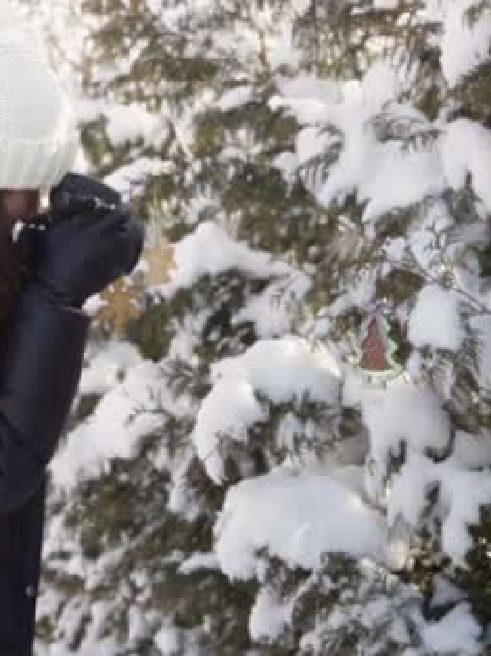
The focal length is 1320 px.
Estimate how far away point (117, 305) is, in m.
3.77
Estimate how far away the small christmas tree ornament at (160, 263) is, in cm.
369.5
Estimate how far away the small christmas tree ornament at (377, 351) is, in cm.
303.5
